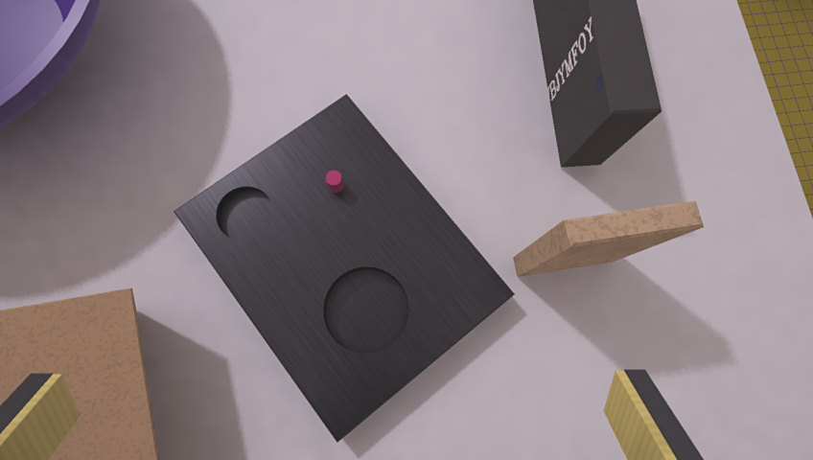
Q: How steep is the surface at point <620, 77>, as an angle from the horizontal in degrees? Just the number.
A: 0
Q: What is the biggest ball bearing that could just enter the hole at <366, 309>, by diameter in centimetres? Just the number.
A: 3
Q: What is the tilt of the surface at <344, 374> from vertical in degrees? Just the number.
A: 90
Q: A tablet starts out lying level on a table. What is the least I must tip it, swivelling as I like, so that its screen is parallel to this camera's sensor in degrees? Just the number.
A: 14
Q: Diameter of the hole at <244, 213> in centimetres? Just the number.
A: 2
